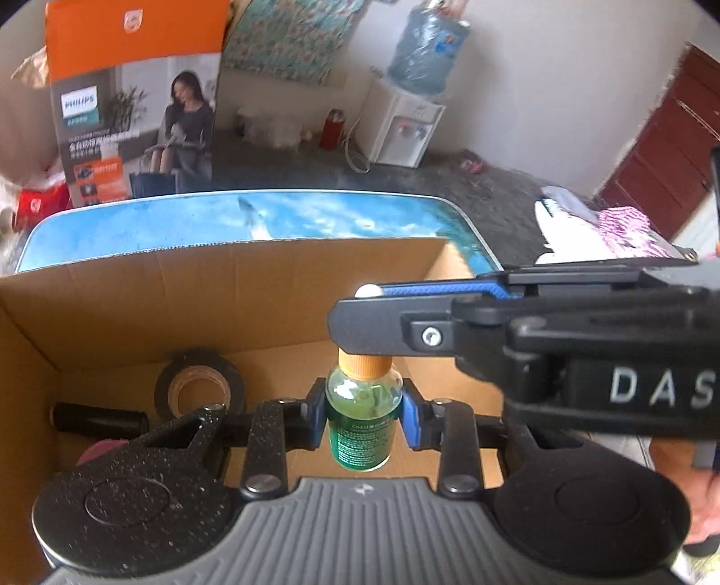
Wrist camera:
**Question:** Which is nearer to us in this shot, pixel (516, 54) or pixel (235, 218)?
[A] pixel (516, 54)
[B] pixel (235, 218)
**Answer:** B

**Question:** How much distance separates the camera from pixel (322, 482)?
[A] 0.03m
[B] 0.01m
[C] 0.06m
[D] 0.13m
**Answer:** C

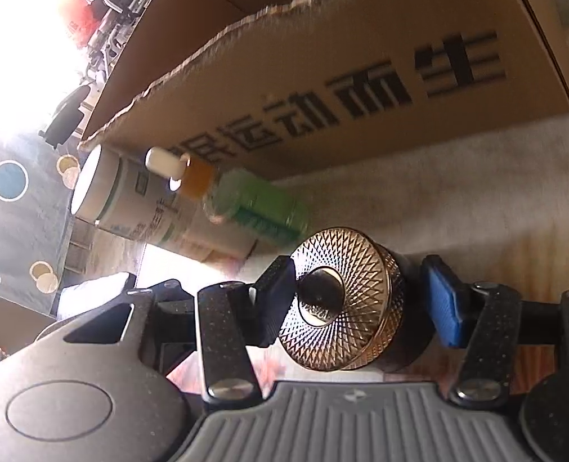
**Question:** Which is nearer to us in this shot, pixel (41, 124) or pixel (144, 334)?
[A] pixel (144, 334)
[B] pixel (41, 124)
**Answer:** A

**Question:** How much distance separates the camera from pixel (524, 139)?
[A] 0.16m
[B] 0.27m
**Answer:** A

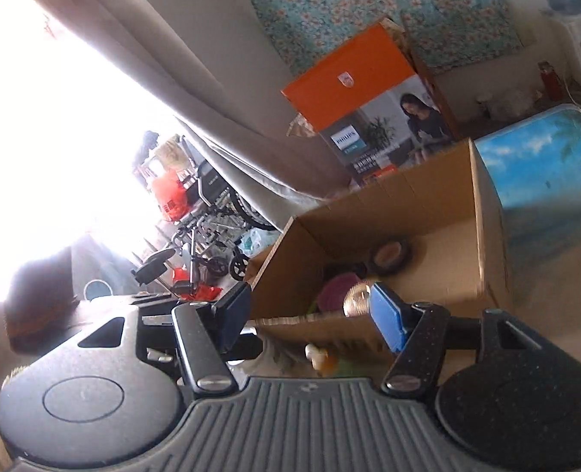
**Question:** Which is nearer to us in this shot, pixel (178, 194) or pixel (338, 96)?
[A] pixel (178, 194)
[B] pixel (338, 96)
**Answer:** B

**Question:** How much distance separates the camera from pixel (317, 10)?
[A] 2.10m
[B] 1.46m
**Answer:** B

